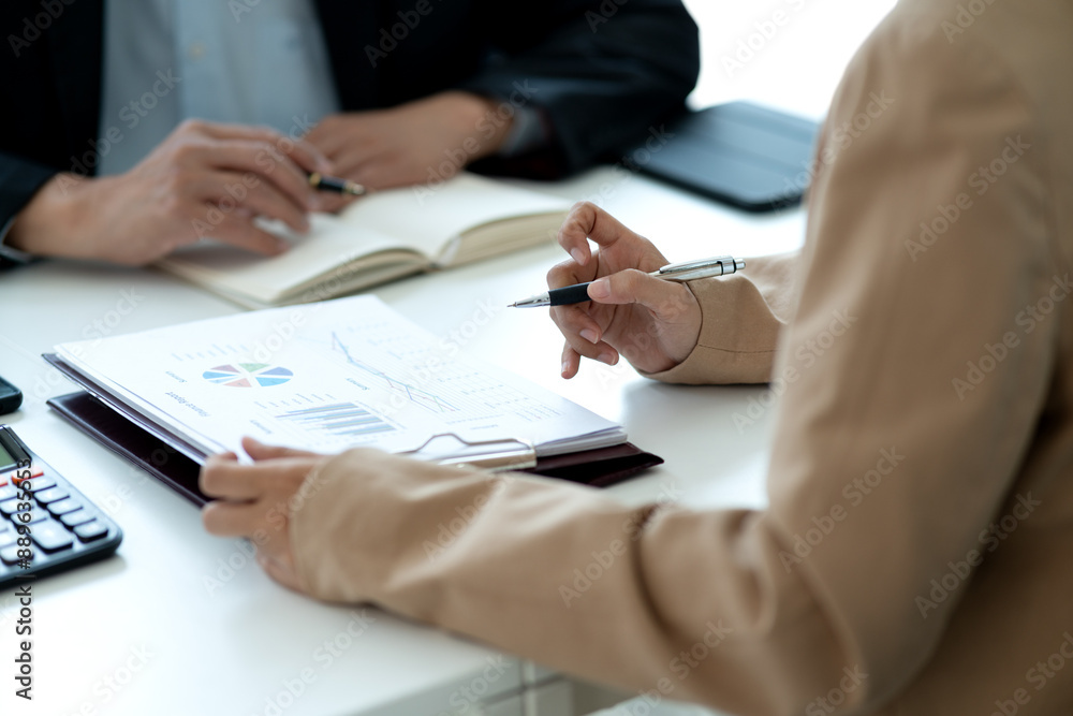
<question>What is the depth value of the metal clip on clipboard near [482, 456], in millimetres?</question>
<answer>I'd say 834 mm.</answer>
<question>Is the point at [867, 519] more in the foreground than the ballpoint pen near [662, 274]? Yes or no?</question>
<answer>Yes</answer>
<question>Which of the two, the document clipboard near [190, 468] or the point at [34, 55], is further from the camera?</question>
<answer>It's the point at [34, 55].</answer>
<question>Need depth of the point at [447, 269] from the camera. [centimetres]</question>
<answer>Approximately 117.1 cm.</answer>
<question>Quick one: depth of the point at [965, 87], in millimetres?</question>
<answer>About 694 mm.</answer>
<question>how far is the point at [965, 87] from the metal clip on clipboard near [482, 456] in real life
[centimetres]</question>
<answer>Estimated: 30.2 cm.</answer>
